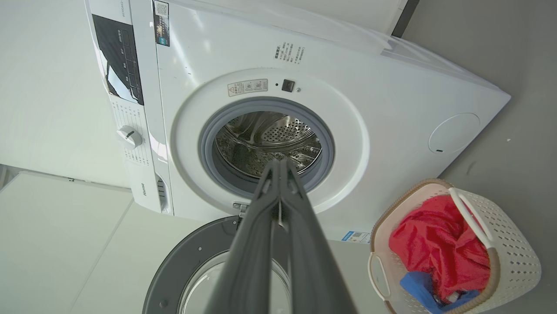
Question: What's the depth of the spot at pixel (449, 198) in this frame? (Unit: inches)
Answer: 18.0

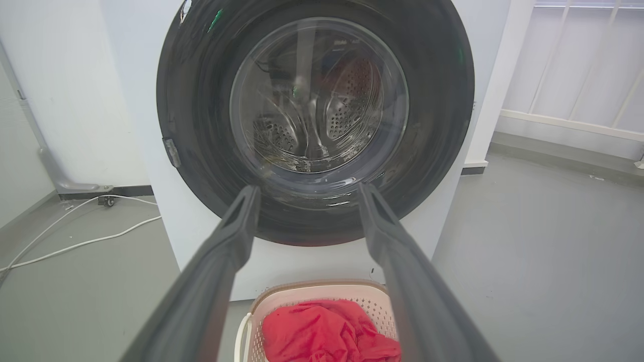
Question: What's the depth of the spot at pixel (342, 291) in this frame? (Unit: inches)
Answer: 20.7

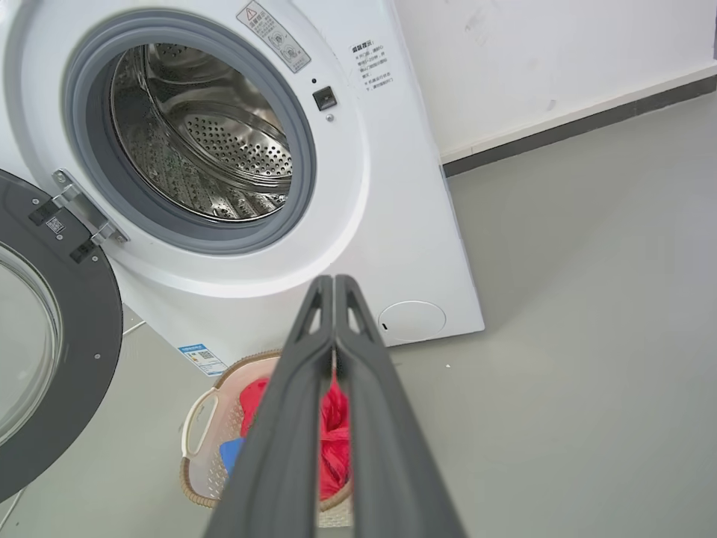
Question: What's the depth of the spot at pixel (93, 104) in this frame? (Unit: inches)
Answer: 17.7

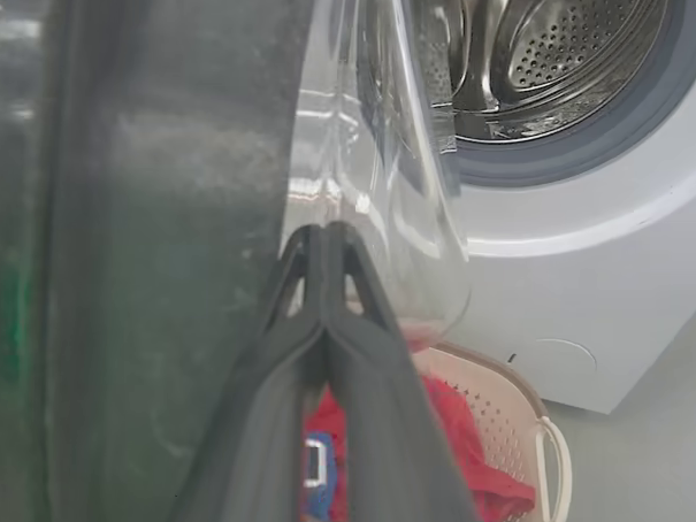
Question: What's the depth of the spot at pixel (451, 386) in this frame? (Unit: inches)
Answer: 26.0

